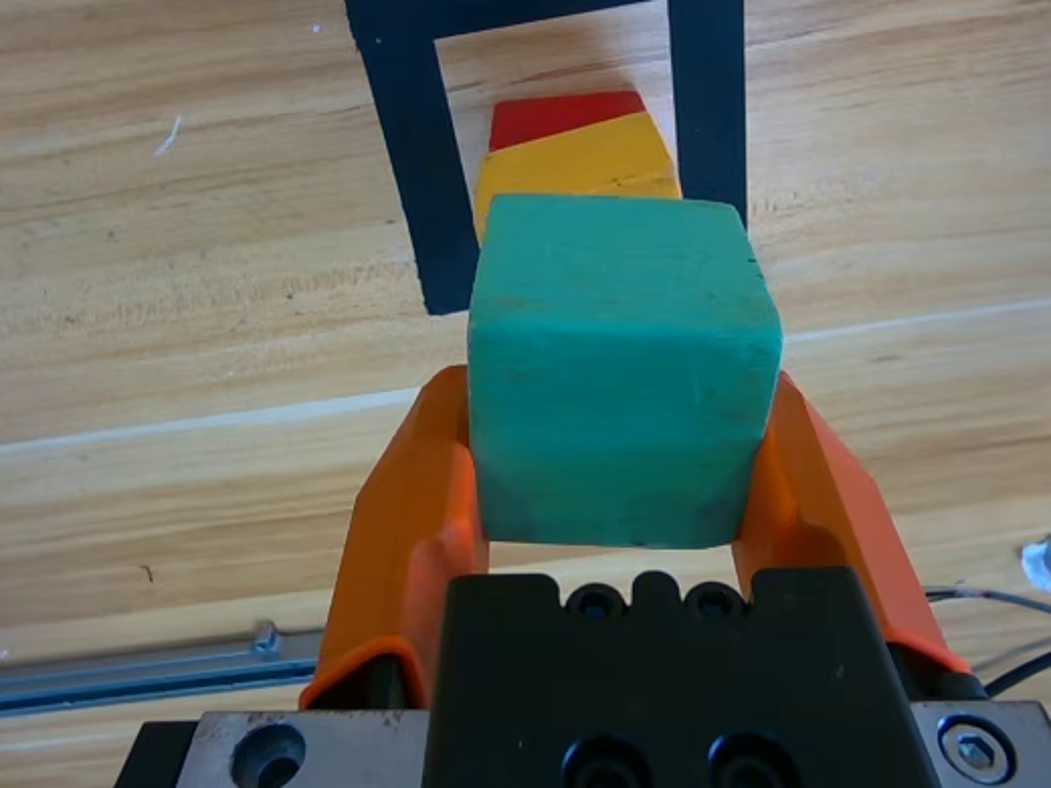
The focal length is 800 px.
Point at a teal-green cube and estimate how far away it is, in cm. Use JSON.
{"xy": [623, 320], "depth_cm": 10.0}
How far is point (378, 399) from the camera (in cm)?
27.2
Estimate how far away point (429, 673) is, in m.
0.086
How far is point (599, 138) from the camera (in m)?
0.177
